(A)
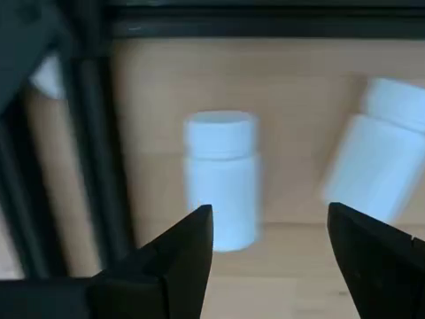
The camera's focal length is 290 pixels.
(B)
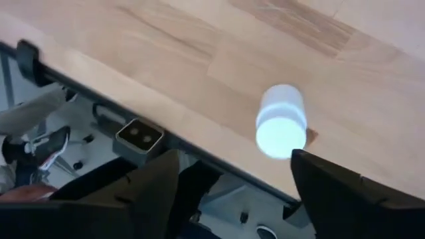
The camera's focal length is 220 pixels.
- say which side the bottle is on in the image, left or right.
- right
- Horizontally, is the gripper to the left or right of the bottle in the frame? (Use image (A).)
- left
